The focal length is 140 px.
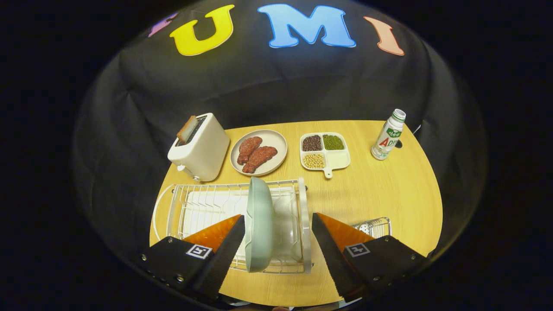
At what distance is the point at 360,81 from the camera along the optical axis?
427 millimetres

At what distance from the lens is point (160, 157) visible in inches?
26.54

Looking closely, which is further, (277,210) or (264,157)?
(264,157)

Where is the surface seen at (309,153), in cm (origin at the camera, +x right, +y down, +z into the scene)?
(8.8, -2.8, 42.6)

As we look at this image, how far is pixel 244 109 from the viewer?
579 mm

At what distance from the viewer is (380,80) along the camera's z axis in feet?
1.298

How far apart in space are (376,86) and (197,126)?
29.16 inches

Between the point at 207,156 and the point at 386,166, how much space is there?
1.843 feet

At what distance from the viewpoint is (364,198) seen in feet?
1.019

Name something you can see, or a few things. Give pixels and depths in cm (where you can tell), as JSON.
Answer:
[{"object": "pale green plate", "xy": [259, 220]}, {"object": "small metal basket", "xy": [375, 226], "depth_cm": 24.3}, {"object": "bottle", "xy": [388, 134], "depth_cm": 28.8}, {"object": "white wire dish rack", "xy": [194, 207]}, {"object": "cream toaster", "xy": [201, 149], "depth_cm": 36.5}]

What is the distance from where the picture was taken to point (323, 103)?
552 mm

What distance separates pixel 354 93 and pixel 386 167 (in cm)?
38.3

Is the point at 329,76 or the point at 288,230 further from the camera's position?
the point at 329,76

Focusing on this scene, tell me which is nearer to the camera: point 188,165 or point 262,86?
point 188,165

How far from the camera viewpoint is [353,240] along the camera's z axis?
0.080 meters

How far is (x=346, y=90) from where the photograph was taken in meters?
0.481

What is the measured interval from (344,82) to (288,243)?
2.158 feet

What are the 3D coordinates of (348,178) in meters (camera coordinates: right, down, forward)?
(0.192, 0.055, 0.361)
